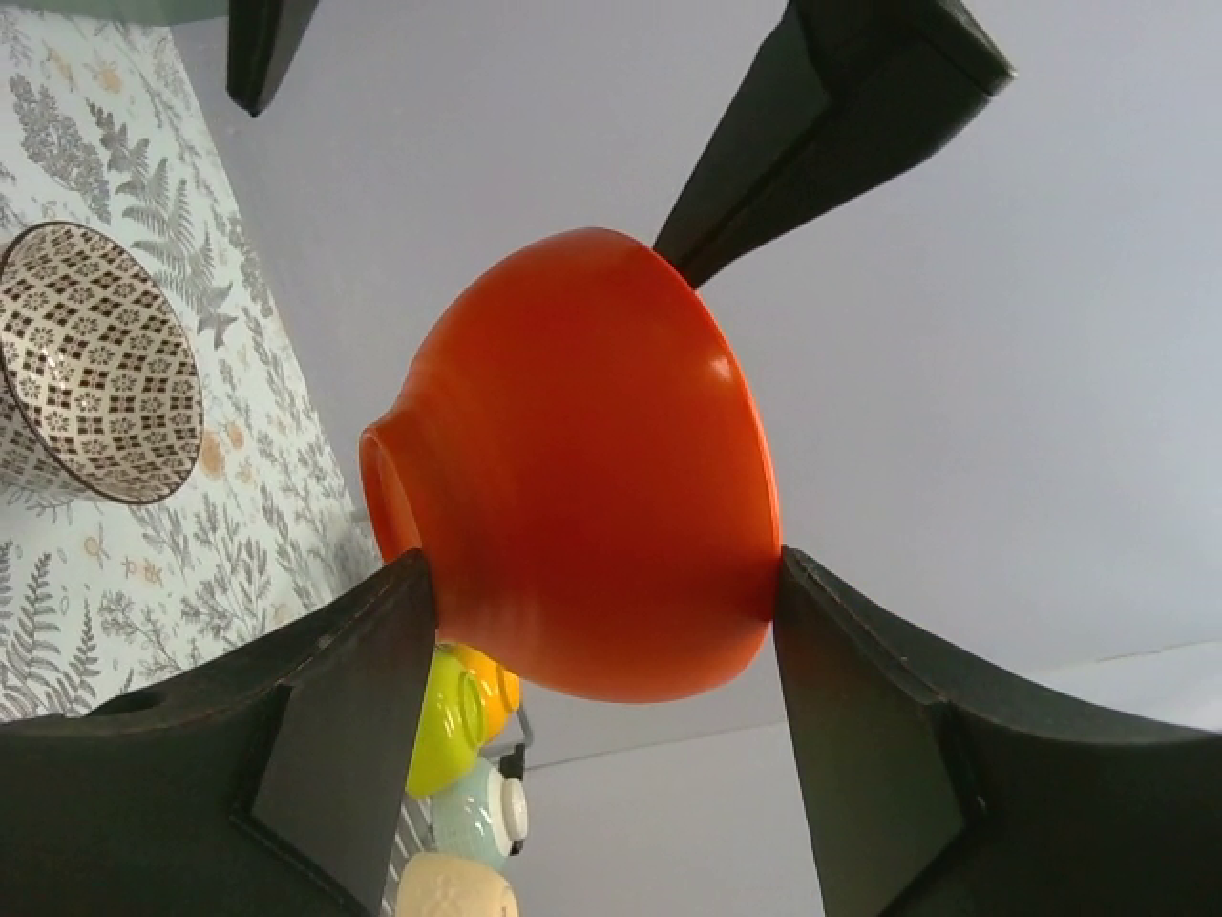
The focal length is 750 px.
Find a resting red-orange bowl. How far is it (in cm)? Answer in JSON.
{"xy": [566, 453], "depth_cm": 12.8}
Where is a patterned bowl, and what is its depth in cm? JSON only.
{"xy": [100, 392], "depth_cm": 34.6}
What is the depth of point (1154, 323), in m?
0.65
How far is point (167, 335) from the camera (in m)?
0.35
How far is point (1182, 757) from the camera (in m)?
0.04
